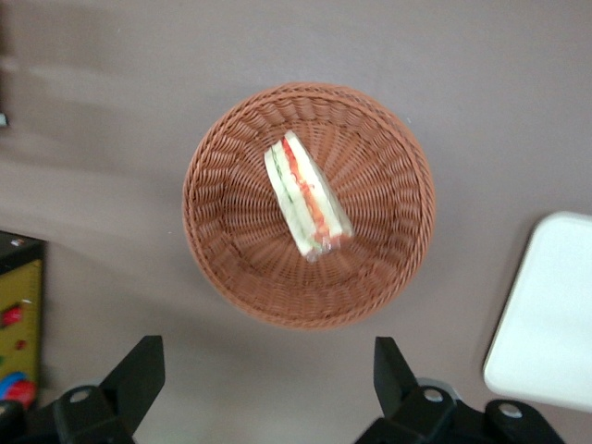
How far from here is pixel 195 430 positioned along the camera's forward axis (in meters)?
0.564

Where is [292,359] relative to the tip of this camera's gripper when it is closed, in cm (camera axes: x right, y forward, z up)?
(0.4, 36.2, -14.2)

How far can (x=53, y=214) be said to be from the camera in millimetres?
489

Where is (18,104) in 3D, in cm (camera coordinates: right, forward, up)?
(-35.6, 45.5, 15.7)

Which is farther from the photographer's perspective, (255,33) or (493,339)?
(493,339)

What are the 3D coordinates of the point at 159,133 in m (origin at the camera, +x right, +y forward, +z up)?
(-0.177, 0.456, 0.119)

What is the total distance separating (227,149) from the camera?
42.4 cm

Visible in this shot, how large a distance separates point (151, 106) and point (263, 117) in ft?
0.494

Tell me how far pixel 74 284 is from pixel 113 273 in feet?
0.206

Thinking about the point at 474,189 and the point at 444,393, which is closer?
the point at 444,393

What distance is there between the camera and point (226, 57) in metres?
0.431

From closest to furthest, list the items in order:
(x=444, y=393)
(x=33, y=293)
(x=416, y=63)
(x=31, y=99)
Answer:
1. (x=444, y=393)
2. (x=416, y=63)
3. (x=31, y=99)
4. (x=33, y=293)

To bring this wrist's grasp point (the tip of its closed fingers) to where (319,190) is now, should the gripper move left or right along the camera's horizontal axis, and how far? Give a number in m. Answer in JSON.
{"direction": "right", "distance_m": 0.033}

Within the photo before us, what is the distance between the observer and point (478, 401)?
1.733 feet

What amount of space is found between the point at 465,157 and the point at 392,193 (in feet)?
0.333

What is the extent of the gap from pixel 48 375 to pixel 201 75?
1.662 ft

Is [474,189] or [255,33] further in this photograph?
[474,189]

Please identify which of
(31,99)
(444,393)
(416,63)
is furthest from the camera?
(31,99)

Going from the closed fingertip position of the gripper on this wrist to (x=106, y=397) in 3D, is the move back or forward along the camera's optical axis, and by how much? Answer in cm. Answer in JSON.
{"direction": "back", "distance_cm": 5.3}

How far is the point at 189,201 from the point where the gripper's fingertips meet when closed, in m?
0.291

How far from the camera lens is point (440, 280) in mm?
486

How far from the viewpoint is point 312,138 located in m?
0.434

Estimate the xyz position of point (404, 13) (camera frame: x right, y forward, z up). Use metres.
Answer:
(0.122, 0.410, 0.246)

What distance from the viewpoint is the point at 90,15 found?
427 mm

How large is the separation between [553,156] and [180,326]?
1.790 feet

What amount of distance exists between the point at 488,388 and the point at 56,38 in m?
0.745

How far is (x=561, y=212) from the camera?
0.456m
